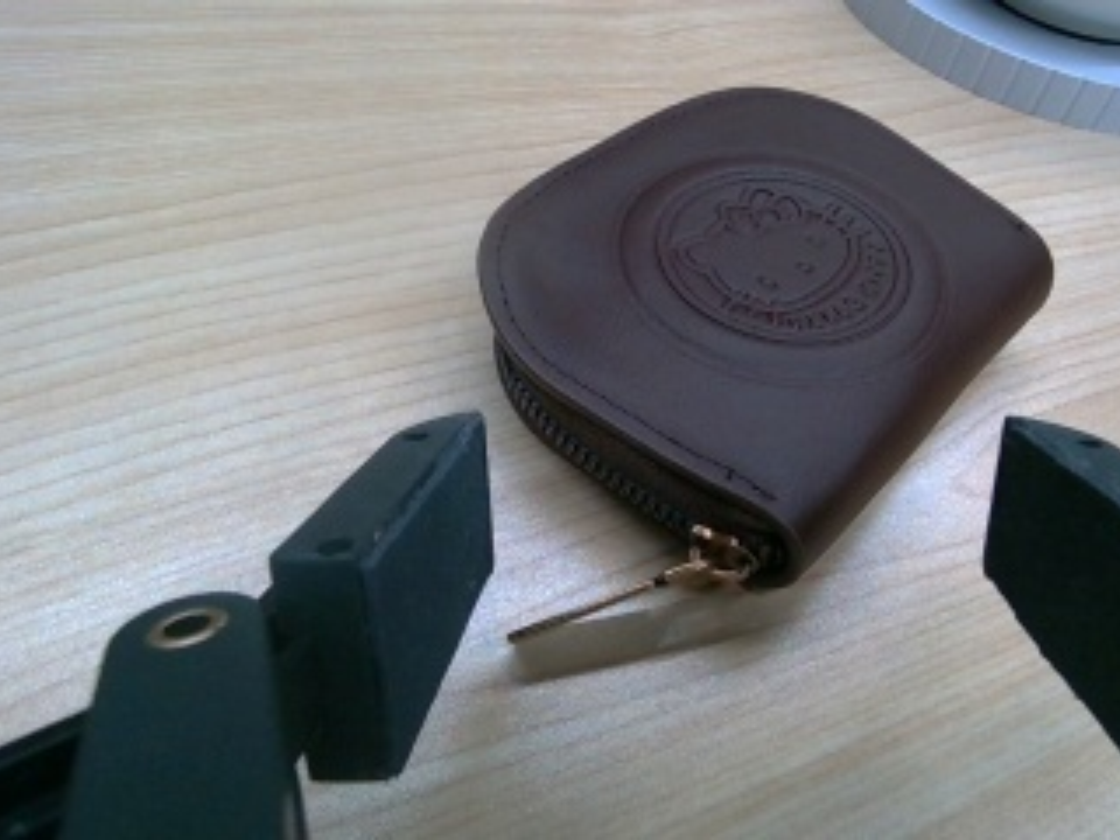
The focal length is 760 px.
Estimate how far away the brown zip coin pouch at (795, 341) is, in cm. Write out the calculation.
Actual size: about 8.7 cm
Edge pixels: (579, 154), (915, 445)
Size in pixels = sqrt((915 - 579)^2 + (445 - 154)^2) = 444 px
Distance = focal length * actual size / size in pixels = 760 * 8.7 / 444 = 14.9 cm
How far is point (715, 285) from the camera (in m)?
0.14
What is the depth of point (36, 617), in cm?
11.1
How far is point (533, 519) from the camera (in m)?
0.13
